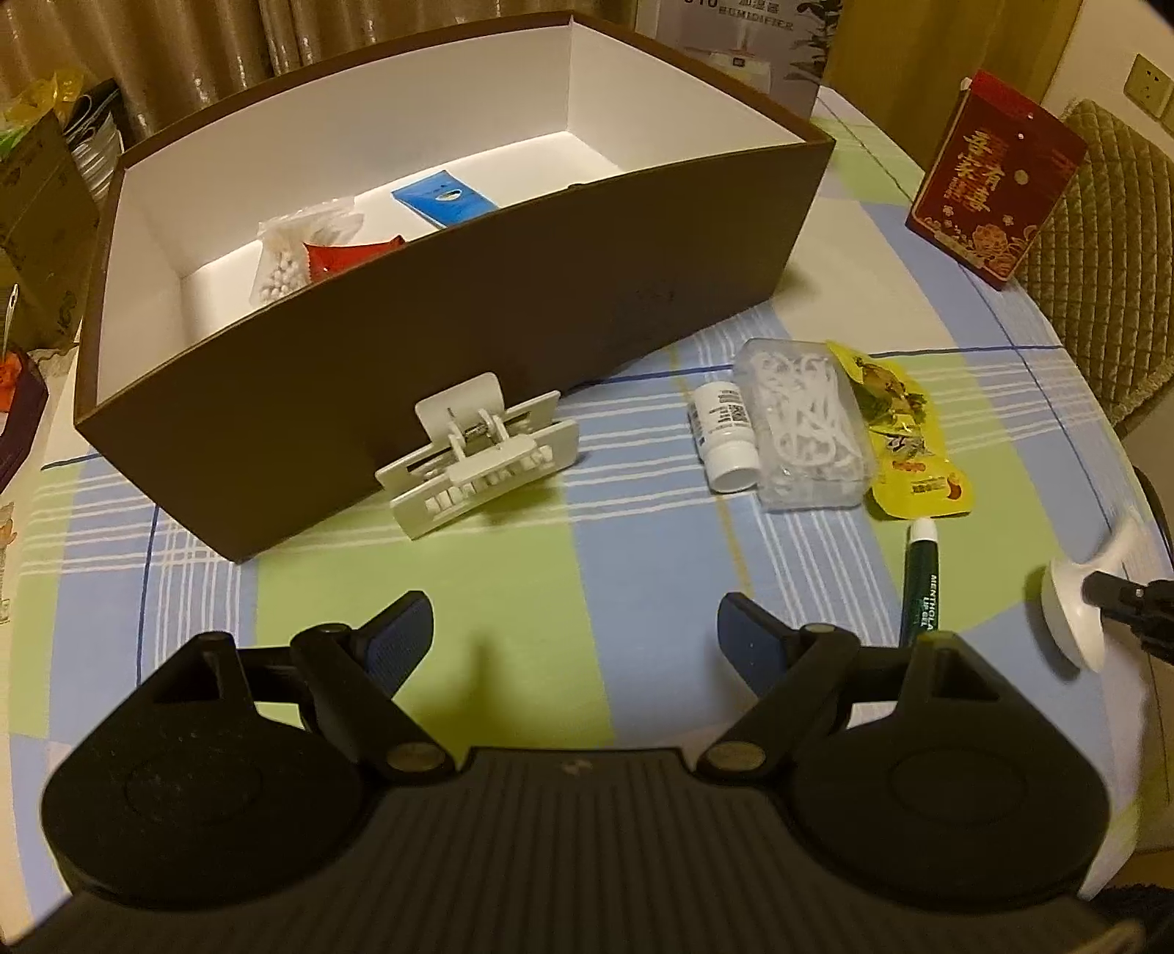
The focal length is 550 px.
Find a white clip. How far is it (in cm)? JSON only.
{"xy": [486, 448], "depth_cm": 20.9}
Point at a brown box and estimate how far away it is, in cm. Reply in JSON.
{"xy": [654, 190], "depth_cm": 18.6}
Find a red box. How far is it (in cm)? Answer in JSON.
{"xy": [1004, 180], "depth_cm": 28.1}
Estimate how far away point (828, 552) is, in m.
0.236
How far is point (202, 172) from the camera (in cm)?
25.6
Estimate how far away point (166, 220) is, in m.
0.263
